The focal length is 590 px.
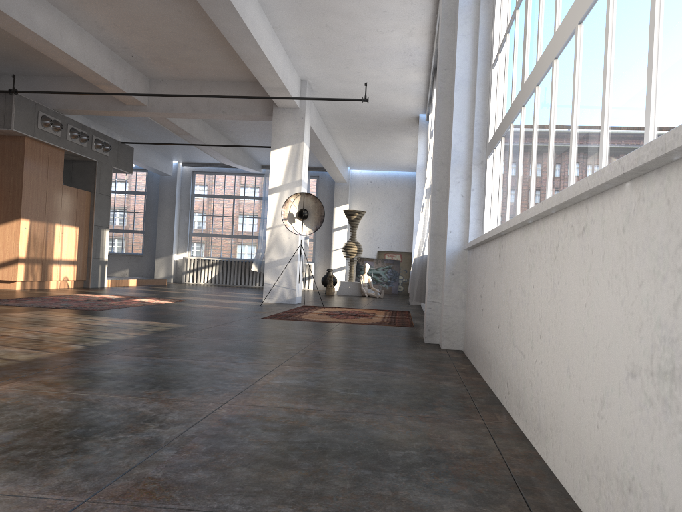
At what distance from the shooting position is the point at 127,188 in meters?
19.8

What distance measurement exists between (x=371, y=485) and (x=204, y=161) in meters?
18.6

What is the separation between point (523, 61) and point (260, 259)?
16.2 meters

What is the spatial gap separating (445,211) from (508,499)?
12.7 ft

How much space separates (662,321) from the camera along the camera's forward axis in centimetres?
111

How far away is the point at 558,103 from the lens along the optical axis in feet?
8.18

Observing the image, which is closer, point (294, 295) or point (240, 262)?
point (294, 295)

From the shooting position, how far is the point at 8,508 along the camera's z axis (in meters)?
1.37

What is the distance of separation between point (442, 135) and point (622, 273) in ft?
13.6

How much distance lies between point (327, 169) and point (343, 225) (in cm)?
281

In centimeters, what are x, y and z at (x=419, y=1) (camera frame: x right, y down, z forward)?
(65, -328, 725)

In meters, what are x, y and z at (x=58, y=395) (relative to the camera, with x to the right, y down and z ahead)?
(-1.32, 0.54, 2.54)

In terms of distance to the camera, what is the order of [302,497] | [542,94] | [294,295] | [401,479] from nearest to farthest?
[302,497], [401,479], [542,94], [294,295]

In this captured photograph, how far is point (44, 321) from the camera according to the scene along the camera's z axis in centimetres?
550

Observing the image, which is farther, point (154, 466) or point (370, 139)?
point (370, 139)

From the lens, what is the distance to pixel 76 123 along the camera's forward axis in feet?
38.7

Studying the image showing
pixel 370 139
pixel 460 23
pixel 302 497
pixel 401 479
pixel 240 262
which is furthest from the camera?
pixel 240 262

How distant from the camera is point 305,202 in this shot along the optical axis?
32.9 feet

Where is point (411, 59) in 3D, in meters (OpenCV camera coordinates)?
(0.70, -3.26, 9.20)

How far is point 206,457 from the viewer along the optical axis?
1807 millimetres

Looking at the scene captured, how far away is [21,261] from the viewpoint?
1046 centimetres

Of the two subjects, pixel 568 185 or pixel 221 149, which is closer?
pixel 568 185

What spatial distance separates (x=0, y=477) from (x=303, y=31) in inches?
308
